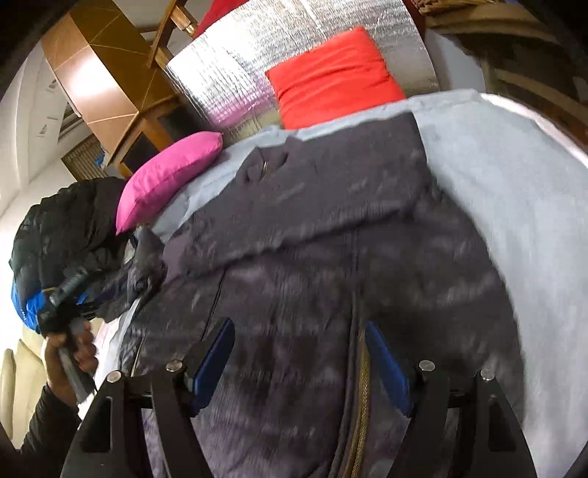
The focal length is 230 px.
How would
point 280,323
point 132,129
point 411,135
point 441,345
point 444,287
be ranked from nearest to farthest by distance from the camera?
point 441,345, point 444,287, point 280,323, point 411,135, point 132,129

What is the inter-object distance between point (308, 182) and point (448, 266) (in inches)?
7.82

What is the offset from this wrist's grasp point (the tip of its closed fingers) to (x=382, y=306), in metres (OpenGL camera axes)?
(0.054, 0.005, -0.016)

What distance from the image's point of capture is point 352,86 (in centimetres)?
52.9

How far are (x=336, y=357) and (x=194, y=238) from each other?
0.359m

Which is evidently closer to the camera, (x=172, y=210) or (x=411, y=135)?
(x=411, y=135)

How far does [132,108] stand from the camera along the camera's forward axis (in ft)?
1.984

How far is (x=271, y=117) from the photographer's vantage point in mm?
861

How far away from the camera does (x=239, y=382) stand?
0.160 metres

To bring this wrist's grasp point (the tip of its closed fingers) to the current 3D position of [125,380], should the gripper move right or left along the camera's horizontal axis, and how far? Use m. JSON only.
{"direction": "left", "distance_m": 0.070}

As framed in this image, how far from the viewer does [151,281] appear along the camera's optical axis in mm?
374

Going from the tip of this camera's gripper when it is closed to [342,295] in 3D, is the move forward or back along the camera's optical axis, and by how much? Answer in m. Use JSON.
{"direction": "forward", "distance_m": 0.041}

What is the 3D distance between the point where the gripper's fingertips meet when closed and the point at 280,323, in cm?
5.8

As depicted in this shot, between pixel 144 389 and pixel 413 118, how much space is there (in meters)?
0.373

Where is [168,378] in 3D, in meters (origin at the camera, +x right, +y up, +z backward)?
(-0.048, -0.043, -0.065)

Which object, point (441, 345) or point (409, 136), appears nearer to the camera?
point (441, 345)

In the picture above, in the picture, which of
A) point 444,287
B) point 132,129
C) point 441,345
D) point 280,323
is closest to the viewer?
point 441,345

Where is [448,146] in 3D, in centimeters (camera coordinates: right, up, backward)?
(20.4, 15.5, -23.4)

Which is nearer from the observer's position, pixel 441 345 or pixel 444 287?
pixel 441 345

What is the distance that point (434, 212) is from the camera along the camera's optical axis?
0.542 ft

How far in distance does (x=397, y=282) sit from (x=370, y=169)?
127 mm

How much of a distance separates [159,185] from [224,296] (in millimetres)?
477

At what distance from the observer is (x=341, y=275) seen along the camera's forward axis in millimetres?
182

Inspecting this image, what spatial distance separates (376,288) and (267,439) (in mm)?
133

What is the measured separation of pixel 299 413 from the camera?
0.124 meters

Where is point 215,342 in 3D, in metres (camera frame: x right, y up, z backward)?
(-0.037, -0.036, -0.091)

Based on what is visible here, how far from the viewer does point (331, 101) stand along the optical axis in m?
0.566
